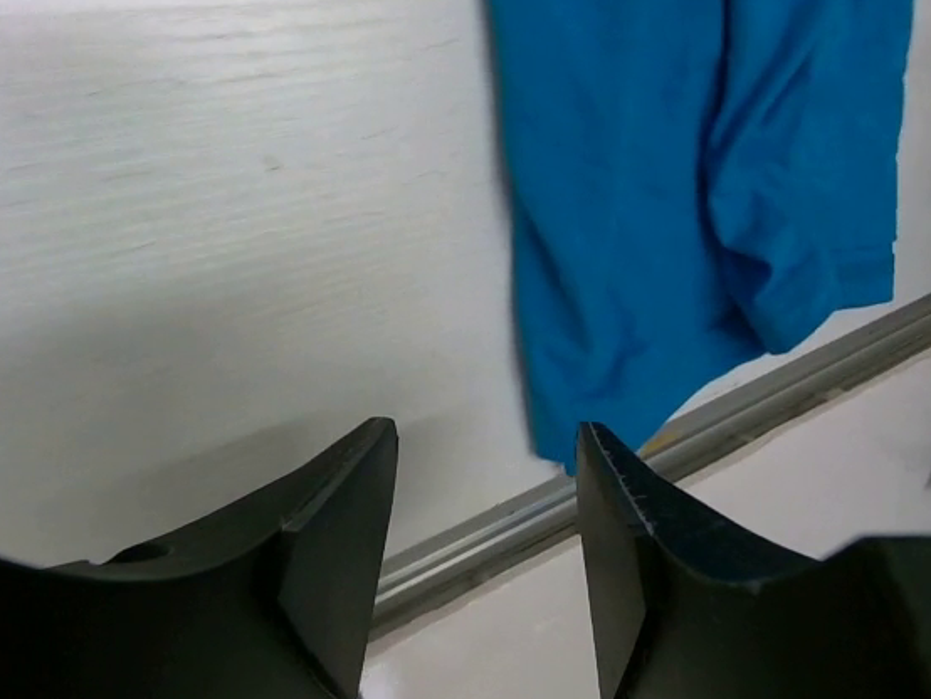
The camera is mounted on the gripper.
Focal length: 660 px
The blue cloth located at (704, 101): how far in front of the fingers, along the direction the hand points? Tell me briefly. Close to 13.1 centimeters.
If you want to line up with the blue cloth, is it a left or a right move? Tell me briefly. Right, I think.
